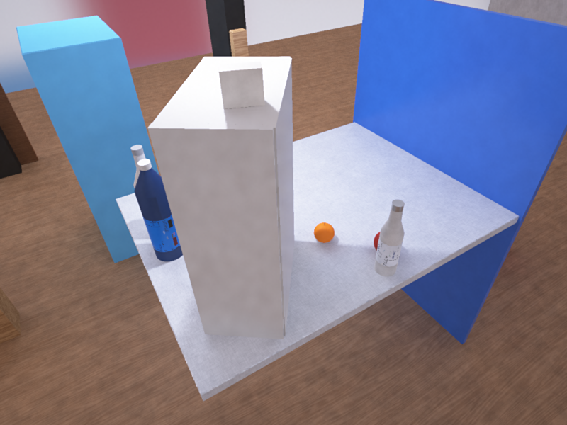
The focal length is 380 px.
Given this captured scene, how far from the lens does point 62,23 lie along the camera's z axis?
1.781 m

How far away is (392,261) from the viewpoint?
39.57 inches

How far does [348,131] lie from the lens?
1.709 meters

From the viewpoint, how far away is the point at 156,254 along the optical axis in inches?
43.61

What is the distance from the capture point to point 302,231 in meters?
1.195

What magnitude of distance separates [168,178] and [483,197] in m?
1.103

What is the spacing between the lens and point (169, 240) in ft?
3.495

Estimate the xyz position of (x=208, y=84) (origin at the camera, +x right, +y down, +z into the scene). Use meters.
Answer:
(-0.140, -0.239, 0.711)

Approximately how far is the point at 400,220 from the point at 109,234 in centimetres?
160.4

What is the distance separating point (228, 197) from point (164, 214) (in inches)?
16.90

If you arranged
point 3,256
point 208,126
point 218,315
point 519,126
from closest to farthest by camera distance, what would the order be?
point 208,126 → point 218,315 → point 519,126 → point 3,256

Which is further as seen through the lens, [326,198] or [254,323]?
[326,198]

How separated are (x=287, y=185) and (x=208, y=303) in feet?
1.025

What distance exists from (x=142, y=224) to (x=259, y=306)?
0.609m

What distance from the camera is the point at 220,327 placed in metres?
0.895

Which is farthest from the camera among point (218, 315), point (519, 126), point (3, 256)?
point (3, 256)

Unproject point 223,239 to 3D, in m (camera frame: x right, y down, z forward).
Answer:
(-0.112, 0.051, 0.712)

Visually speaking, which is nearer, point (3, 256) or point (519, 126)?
point (519, 126)

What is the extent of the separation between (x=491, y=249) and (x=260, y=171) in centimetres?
110.2

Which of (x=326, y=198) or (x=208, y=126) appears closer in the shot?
(x=208, y=126)

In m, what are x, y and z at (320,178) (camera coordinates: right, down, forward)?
(0.136, -0.129, 1.426)

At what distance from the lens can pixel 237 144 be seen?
58.2cm

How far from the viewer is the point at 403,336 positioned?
5.620 feet
